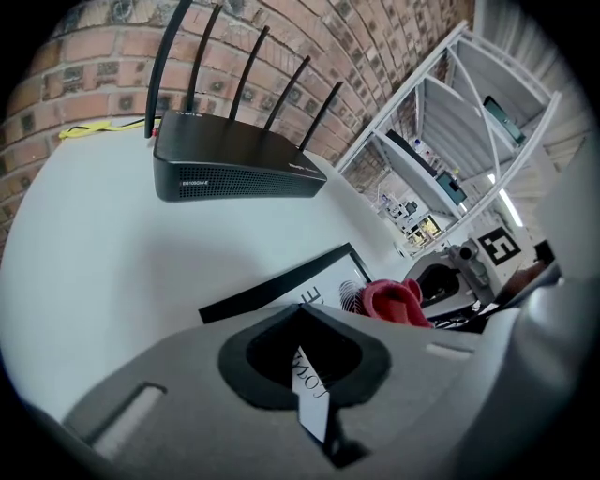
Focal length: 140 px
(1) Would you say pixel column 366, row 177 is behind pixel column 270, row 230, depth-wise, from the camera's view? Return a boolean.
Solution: true
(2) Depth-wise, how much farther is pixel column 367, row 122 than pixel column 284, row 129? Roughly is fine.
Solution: Estimated 0.15 meters.
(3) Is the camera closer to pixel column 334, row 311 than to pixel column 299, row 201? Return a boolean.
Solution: true
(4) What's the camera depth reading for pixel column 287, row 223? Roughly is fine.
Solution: About 0.18 meters.
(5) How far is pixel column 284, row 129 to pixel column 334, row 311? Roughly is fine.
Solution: Best guess: 0.52 meters.
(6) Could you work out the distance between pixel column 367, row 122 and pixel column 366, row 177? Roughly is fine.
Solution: About 0.69 meters, straight-line.
